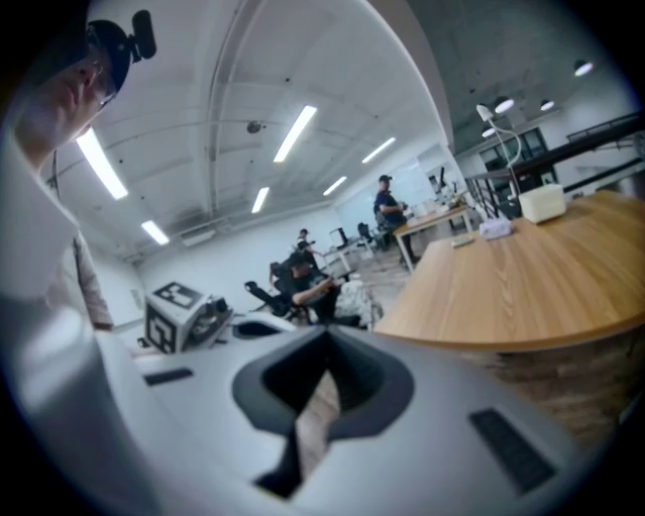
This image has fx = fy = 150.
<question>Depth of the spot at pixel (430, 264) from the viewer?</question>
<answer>Approx. 0.63 meters.</answer>
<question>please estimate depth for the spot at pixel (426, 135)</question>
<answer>Approx. 3.29 meters.</answer>
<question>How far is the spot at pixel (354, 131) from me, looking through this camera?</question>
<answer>Approx. 3.64 meters.</answer>
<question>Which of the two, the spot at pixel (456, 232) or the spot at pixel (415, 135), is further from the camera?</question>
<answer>The spot at pixel (415, 135).</answer>
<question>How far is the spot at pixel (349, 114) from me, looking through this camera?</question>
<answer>Approx. 2.87 meters.</answer>
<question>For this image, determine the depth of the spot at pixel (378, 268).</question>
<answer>Approx. 3.28 meters.</answer>
